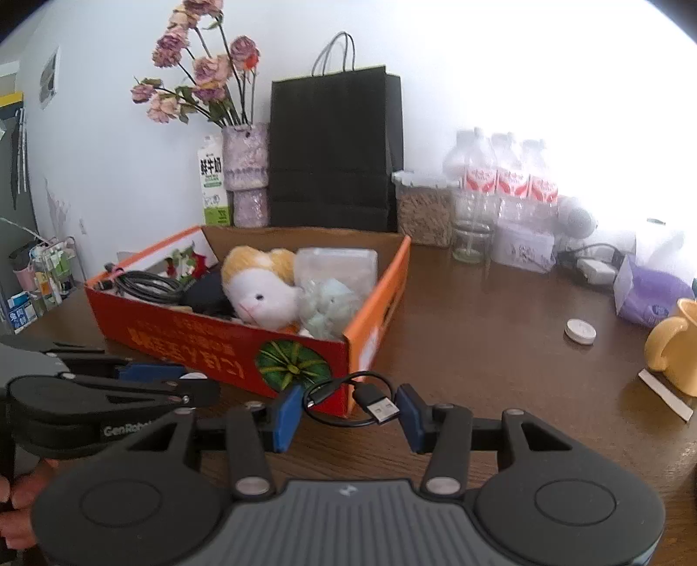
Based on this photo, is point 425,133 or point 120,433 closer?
point 120,433

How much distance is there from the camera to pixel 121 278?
0.296 meters

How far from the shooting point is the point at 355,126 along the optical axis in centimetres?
50.5

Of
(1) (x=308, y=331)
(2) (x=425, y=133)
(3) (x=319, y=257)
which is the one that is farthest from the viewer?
(2) (x=425, y=133)

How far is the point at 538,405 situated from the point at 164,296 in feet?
1.253

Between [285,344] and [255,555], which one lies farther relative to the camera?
[285,344]

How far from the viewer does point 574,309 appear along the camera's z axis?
367 mm

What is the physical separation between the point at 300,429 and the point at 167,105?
698mm

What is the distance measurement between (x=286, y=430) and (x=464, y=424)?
0.055 m

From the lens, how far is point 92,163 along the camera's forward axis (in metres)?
0.994

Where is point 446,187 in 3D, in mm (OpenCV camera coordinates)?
(164, -216, 504)

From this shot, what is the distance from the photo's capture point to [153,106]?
49.1cm

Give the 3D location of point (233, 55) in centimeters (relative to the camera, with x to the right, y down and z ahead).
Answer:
(-21.8, -48.5, 43.1)

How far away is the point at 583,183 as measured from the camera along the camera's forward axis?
1.565ft

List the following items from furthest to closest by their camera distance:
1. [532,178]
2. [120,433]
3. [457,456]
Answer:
[532,178]
[120,433]
[457,456]

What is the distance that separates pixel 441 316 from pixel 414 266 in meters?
0.148

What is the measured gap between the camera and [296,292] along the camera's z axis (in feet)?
1.013

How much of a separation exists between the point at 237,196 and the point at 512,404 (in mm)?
682

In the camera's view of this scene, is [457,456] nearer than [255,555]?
No

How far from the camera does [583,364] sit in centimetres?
26.9

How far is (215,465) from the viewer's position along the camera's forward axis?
0.613 ft

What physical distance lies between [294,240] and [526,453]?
406 millimetres

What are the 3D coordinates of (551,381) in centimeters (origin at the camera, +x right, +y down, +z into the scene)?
(18.7, 6.2, 25.4)
